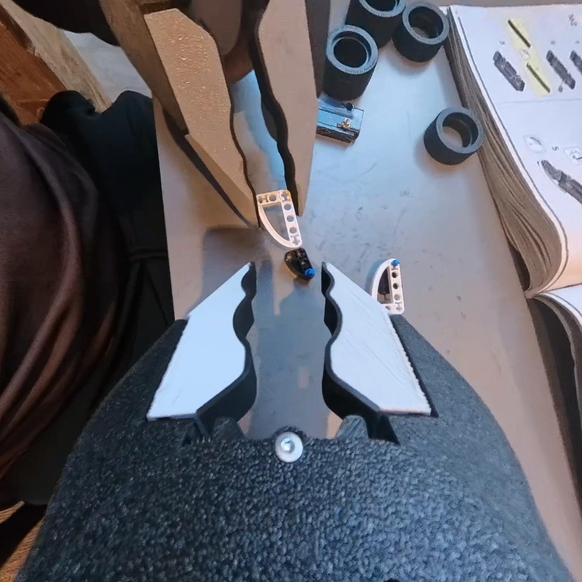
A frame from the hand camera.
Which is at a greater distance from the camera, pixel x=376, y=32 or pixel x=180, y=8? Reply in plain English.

My answer is pixel x=376, y=32.

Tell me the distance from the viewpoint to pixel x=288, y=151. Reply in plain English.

The camera is 13.7 centimeters from pixel x=288, y=151.

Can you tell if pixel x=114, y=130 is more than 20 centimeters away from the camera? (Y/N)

Y

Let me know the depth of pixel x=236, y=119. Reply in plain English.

Roughly 18.8 centimeters from the viewpoint.

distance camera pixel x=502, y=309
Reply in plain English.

Its depth is about 19.3 centimeters.

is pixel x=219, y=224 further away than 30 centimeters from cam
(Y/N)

N

